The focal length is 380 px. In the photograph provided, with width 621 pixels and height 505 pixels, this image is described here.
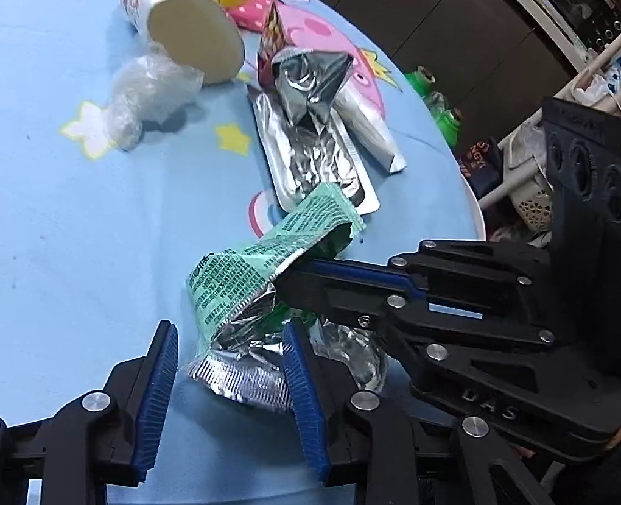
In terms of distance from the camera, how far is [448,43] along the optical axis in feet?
3.86

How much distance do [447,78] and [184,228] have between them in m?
1.41

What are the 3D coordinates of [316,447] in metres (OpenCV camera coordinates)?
(0.003, 0.044, 0.077)

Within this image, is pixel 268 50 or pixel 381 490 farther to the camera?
pixel 268 50

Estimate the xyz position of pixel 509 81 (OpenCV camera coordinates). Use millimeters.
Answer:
(770, -603, 1144)

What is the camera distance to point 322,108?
208 millimetres

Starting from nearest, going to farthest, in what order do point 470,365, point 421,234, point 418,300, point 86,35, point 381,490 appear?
point 381,490 → point 470,365 → point 418,300 → point 86,35 → point 421,234

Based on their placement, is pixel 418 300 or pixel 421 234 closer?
pixel 418 300

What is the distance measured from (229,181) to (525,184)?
939 mm

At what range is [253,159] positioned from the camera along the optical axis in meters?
0.21

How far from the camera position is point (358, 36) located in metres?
0.37

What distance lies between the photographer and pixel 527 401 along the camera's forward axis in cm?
9.2

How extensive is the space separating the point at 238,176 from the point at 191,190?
0.098ft

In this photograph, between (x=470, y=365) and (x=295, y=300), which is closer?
(x=470, y=365)

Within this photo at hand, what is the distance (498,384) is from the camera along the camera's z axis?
99 millimetres

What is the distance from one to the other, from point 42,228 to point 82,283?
0.03 metres

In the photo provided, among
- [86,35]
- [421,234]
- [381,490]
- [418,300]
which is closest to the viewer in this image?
[381,490]

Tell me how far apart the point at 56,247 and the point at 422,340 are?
148mm

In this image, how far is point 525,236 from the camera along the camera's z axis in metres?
1.01

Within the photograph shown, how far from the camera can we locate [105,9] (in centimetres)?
20.2

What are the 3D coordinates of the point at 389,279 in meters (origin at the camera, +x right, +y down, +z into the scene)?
(0.031, 0.011, 0.146)

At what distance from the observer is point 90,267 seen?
137 millimetres

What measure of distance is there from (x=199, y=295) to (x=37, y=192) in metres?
0.09
